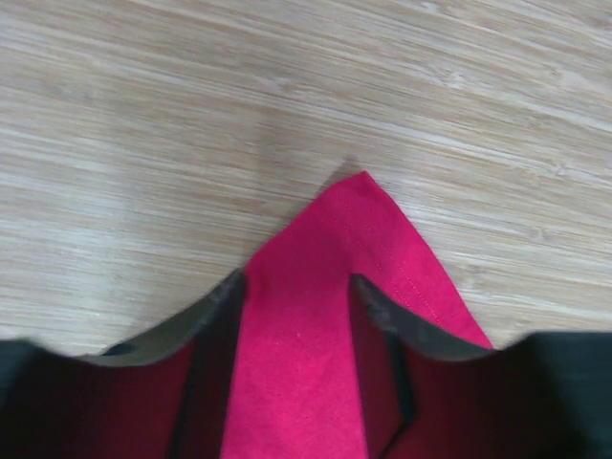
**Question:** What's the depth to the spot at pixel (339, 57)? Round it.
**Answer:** The spot at pixel (339, 57) sits about 13 cm away.

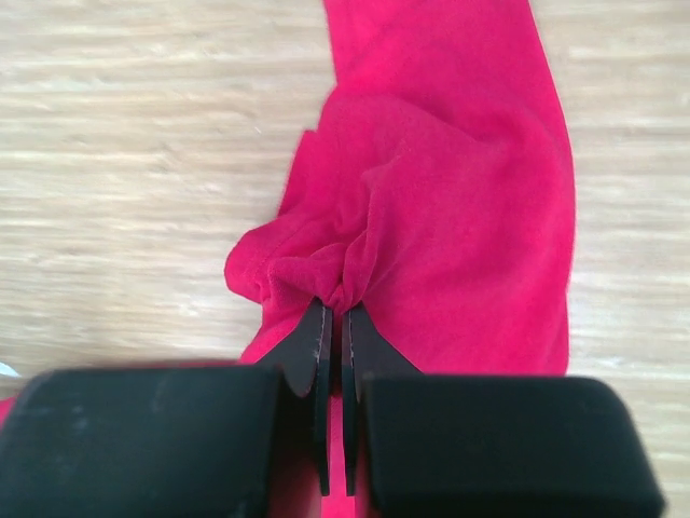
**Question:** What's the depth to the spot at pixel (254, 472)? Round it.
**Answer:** The spot at pixel (254, 472) sits about 3 cm away.

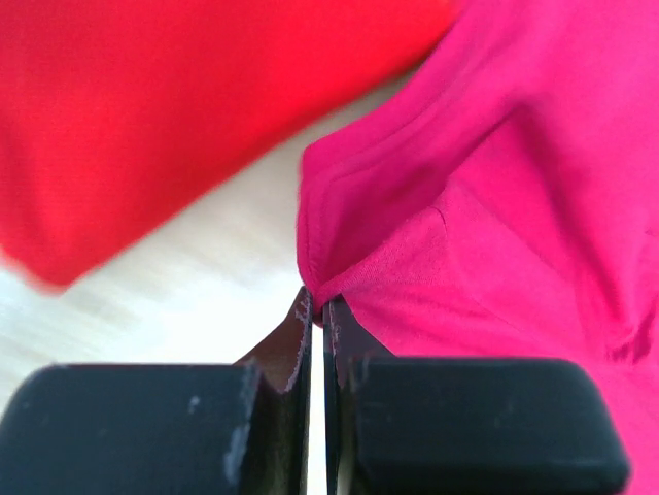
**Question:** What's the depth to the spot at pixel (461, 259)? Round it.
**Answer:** The spot at pixel (461, 259) sits about 20 cm away.

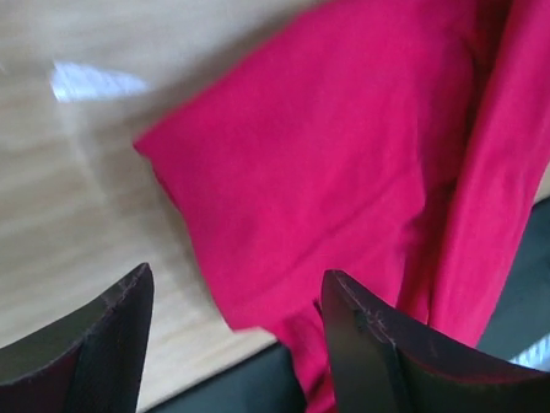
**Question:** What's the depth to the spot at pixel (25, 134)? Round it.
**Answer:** The spot at pixel (25, 134) sits about 17 cm away.

